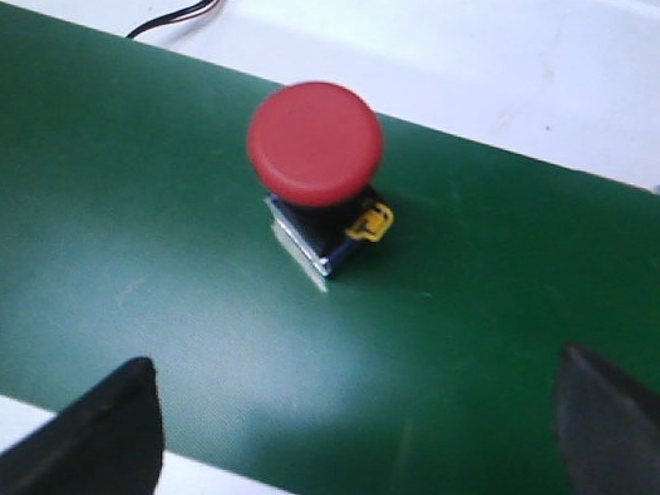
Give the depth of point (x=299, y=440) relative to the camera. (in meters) roughly 0.218m
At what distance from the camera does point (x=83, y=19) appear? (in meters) roughly 0.347m
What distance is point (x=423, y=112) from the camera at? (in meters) roughly 0.332m
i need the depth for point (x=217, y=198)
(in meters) roughly 0.243m
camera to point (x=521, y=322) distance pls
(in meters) roughly 0.230m
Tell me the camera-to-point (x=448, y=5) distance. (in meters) roughly 0.354m
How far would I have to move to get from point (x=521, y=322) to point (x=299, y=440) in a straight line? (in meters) roughly 0.092m
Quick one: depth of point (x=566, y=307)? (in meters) roughly 0.232m
